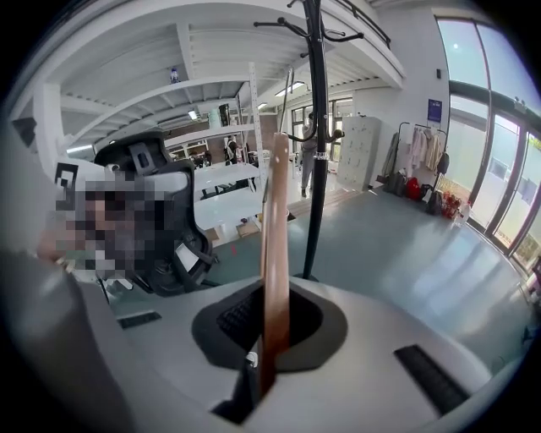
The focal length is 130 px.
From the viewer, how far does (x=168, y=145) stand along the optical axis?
0.76 m

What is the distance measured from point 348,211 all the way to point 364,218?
26.9 cm

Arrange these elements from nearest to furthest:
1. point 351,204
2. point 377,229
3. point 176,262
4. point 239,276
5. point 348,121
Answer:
point 176,262 → point 239,276 → point 377,229 → point 351,204 → point 348,121

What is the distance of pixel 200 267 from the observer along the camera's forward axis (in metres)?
0.70

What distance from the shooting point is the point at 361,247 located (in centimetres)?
122.7

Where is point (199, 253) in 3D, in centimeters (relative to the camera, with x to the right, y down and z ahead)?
(-43.6, 23.9, 70.2)

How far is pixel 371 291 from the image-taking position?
0.81 meters

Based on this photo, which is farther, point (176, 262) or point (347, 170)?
point (347, 170)

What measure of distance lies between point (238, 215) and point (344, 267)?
1181mm

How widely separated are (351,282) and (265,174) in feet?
4.16

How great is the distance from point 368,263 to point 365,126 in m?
3.06

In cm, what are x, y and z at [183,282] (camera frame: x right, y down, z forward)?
(-48.9, 37.9, 58.2)

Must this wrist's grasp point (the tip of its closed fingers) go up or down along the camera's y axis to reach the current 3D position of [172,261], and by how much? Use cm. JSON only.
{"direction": "down", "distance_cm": 19.4}

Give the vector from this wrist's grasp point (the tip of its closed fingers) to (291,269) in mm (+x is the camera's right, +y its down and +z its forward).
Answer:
(189, 458, 1013)

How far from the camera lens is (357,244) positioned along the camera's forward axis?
1263 mm

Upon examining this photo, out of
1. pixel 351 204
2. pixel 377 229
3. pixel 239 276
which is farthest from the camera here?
pixel 351 204

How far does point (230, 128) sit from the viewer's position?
2.951 ft

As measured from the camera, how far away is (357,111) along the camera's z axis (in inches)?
96.50

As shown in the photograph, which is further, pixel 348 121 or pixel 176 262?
pixel 348 121

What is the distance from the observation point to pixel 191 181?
1.928ft

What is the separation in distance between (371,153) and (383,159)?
371 mm

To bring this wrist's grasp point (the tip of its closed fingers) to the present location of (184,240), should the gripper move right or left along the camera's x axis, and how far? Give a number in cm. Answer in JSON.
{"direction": "left", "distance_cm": 45.1}

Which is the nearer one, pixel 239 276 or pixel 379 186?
pixel 239 276

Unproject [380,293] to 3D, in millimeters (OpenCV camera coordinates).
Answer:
(924, 668, 779)

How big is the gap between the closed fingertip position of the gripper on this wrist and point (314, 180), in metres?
0.41

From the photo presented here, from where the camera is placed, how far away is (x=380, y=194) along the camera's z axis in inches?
89.01

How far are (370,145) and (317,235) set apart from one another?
3227 mm
